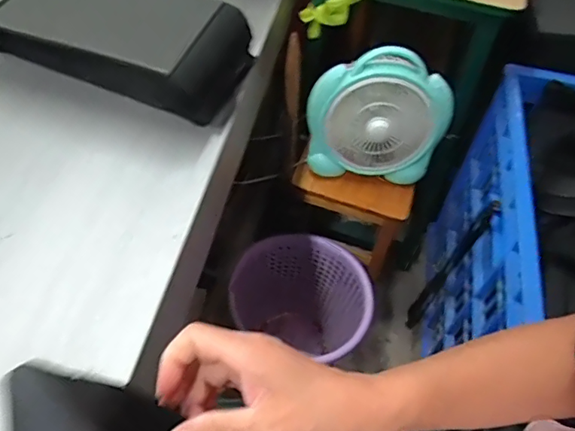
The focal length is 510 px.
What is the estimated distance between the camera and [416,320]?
1.140 metres

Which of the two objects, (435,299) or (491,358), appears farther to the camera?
(435,299)

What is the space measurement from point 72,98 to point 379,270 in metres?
0.896

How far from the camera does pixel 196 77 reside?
20.77 inches

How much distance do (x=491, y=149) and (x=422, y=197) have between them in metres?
0.352

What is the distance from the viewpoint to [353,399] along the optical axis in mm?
309

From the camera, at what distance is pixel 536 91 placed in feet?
3.006

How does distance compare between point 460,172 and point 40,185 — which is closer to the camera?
point 40,185

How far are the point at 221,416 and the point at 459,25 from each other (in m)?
0.766

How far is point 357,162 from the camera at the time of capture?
91.6cm

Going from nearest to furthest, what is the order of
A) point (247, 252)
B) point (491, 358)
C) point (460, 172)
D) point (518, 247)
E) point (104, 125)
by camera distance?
point (491, 358)
point (104, 125)
point (518, 247)
point (247, 252)
point (460, 172)

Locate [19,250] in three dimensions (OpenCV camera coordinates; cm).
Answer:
(-24.4, 3.2, 45.4)

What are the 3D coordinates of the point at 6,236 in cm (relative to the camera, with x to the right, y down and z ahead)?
(-25.9, 1.9, 45.9)

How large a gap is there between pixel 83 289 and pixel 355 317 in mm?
768

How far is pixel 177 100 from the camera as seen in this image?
536mm

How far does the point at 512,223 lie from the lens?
0.769 meters

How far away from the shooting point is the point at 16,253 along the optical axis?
17.77 inches

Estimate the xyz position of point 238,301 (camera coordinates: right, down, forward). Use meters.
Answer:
(-0.109, 0.191, 1.127)

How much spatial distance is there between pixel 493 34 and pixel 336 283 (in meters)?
0.559

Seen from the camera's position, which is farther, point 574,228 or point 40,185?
point 574,228

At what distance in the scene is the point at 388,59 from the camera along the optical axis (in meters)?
0.806

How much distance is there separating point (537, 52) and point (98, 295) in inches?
34.10

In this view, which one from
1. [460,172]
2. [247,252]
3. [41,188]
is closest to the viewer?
[41,188]
